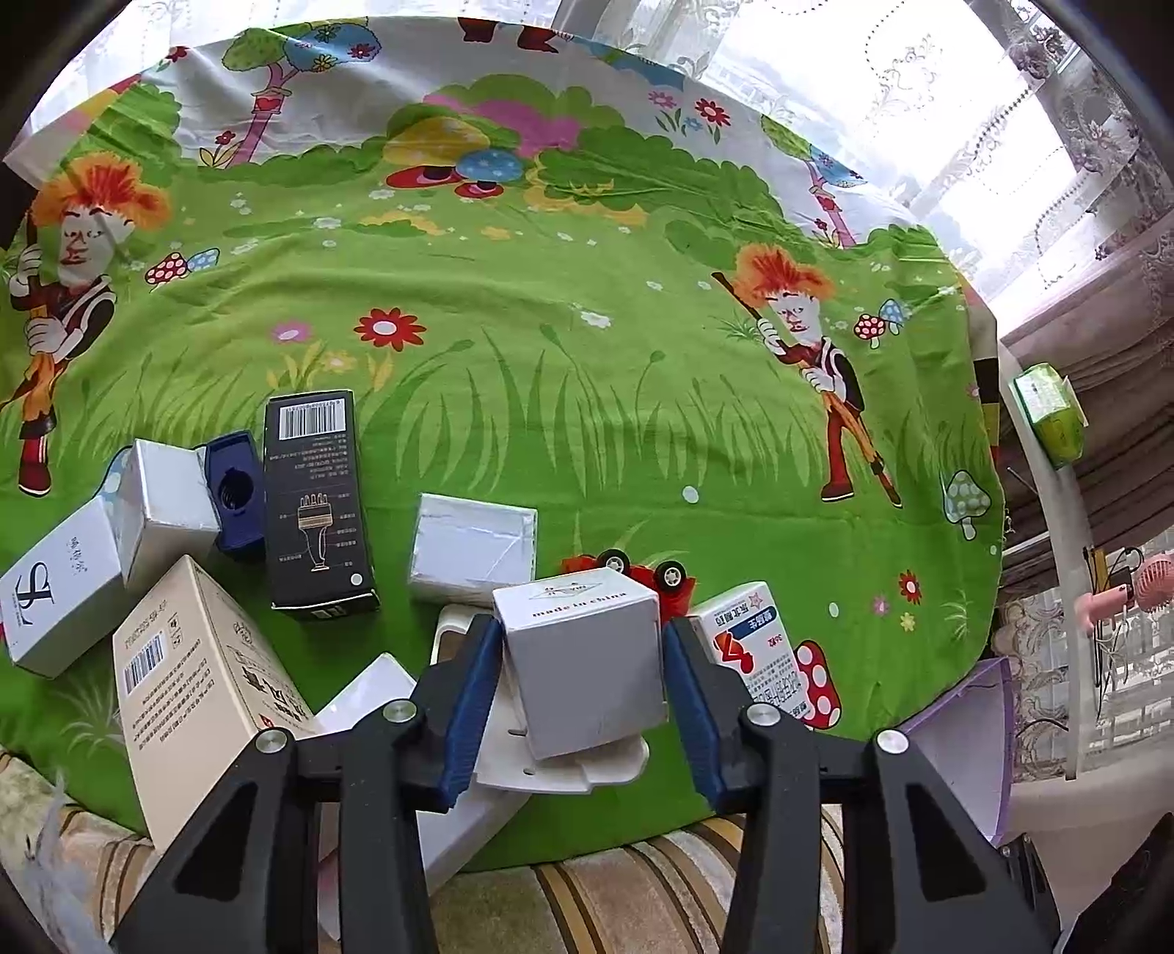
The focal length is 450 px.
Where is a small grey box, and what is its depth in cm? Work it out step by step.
Location: (582, 660)
Endpoints: (512, 677), (660, 643)
Size in pixels = √((660 - 512)² + (677 - 643)²) = 152 px
Physical size ≈ 3.8 cm
Distance = focal length × physical size / size in pixels = 450 × 3.8 / 152 = 11.2 cm
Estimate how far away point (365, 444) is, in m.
0.195
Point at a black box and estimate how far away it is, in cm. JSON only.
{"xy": [315, 500], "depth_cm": 14.2}
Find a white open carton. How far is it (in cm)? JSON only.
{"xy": [565, 763], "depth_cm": 11.2}
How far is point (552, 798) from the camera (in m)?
0.165
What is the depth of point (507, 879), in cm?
13.9
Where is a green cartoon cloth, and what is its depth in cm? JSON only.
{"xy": [587, 366], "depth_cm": 25.4}
